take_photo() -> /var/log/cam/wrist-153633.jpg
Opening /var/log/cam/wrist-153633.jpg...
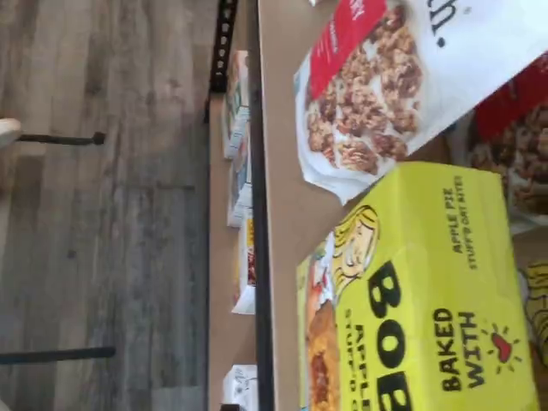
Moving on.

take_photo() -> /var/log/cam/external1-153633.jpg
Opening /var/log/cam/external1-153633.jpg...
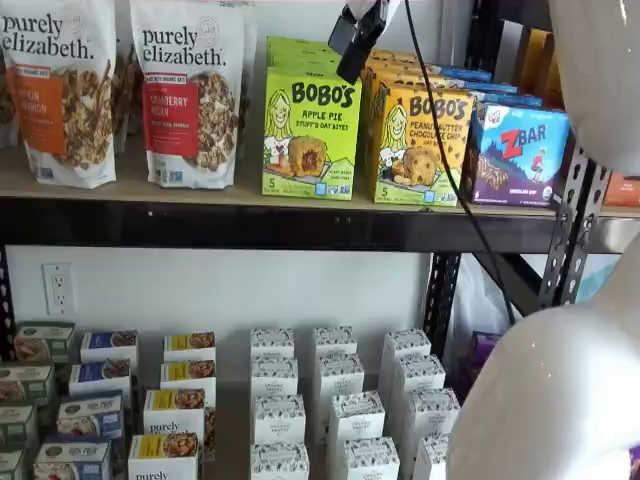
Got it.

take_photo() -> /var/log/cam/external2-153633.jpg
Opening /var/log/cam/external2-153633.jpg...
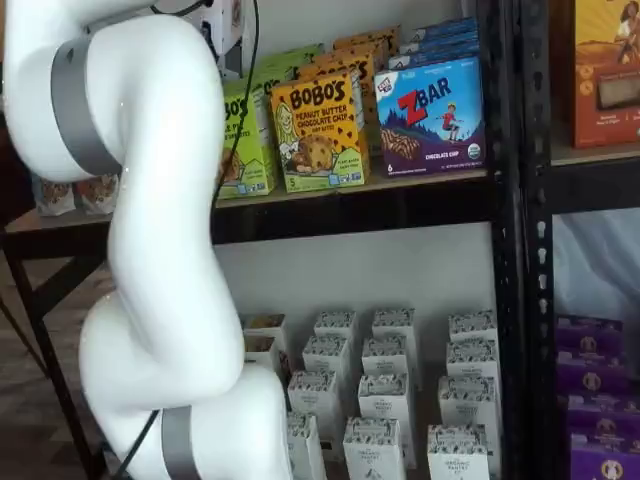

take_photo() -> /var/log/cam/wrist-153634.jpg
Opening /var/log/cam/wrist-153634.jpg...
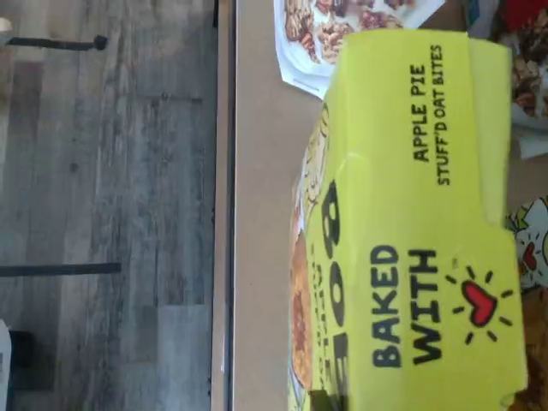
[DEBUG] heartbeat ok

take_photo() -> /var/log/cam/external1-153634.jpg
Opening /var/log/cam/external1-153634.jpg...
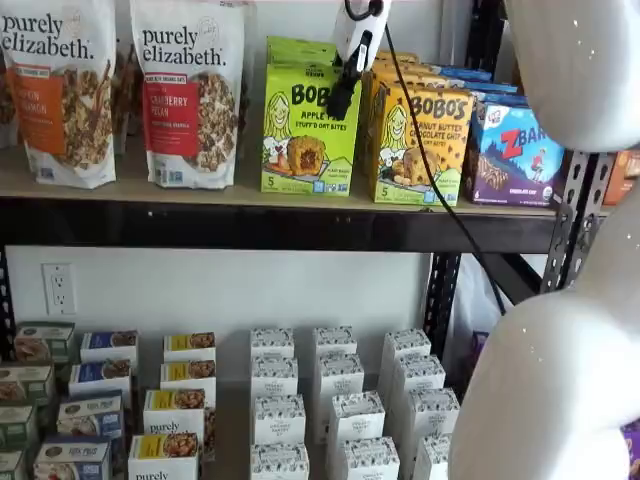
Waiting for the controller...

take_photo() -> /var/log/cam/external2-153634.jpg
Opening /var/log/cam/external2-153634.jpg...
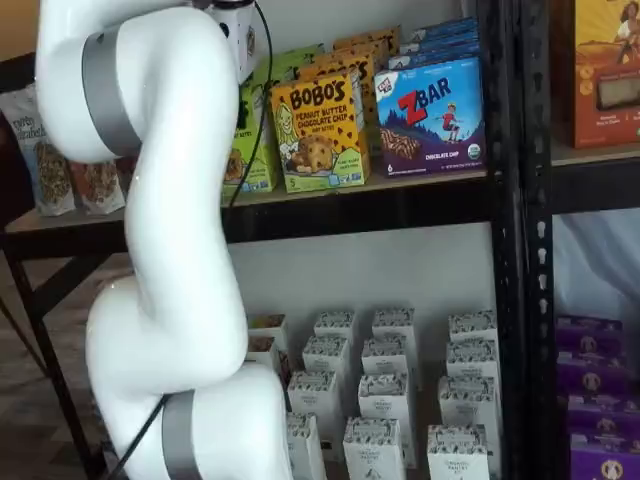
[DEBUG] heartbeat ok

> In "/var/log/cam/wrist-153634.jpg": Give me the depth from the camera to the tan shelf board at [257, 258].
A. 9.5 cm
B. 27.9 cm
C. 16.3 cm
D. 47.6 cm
B. 27.9 cm
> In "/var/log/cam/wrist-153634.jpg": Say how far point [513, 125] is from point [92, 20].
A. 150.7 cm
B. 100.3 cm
B. 100.3 cm
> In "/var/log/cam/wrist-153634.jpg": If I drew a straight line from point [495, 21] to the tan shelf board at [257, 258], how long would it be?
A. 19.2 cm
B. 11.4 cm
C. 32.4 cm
A. 19.2 cm
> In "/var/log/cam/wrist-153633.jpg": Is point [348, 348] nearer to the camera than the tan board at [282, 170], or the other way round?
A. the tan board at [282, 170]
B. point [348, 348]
B. point [348, 348]
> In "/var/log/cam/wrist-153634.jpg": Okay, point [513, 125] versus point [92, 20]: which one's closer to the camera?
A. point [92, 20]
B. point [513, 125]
B. point [513, 125]
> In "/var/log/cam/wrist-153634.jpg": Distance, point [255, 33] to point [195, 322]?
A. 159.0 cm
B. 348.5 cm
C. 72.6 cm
C. 72.6 cm
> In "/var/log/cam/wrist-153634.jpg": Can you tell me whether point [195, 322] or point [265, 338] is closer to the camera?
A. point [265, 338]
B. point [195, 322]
A. point [265, 338]
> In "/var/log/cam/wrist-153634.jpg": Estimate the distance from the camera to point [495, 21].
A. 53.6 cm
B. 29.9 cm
B. 29.9 cm
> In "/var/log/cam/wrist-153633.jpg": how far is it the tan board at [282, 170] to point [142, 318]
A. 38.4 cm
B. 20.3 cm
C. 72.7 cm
C. 72.7 cm
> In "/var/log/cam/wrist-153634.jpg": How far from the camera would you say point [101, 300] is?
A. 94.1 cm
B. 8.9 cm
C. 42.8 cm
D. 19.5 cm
A. 94.1 cm
